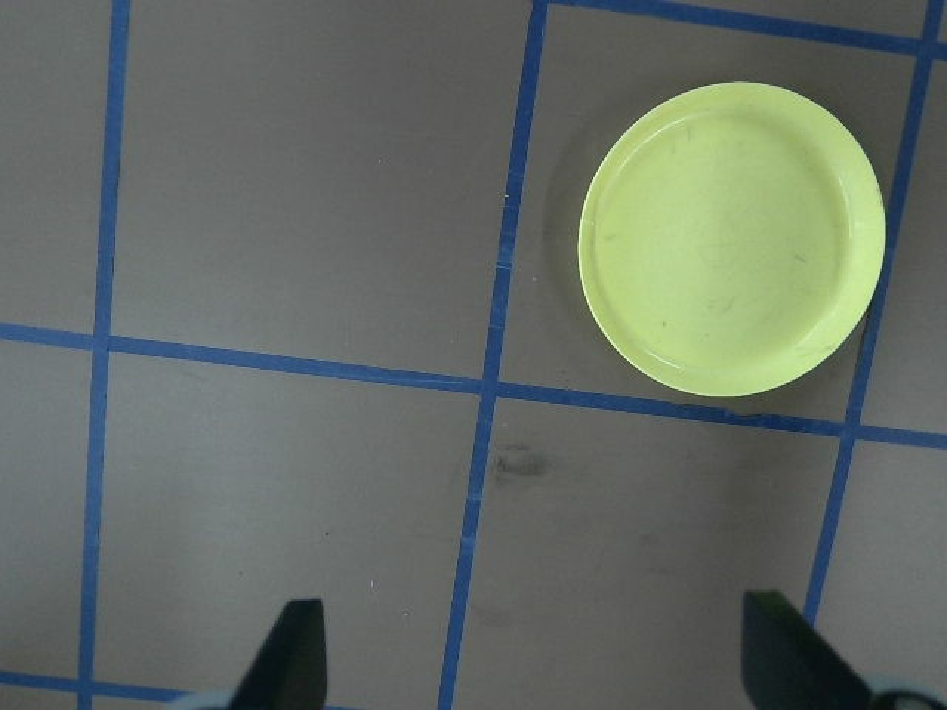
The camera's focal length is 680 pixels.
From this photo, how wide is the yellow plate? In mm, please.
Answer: That'd be about 188mm.
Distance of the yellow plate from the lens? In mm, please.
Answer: Looks like 425mm.
